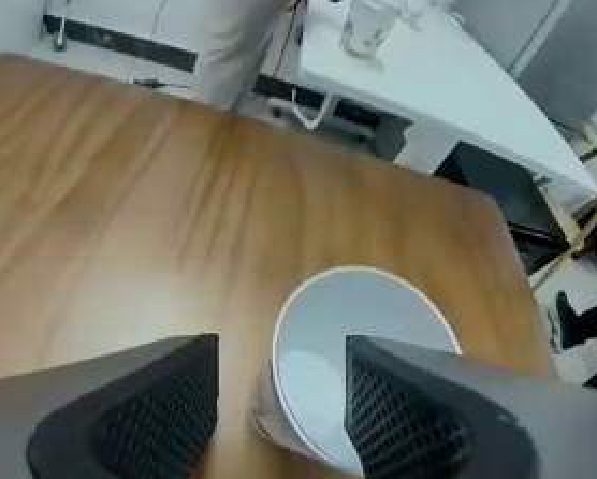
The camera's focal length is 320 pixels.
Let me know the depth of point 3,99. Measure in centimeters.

20.6

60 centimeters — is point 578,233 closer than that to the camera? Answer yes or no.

no

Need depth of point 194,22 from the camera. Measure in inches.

50.9

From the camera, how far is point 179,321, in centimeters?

17.9

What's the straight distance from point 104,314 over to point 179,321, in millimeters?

42

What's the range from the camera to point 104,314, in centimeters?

16.5

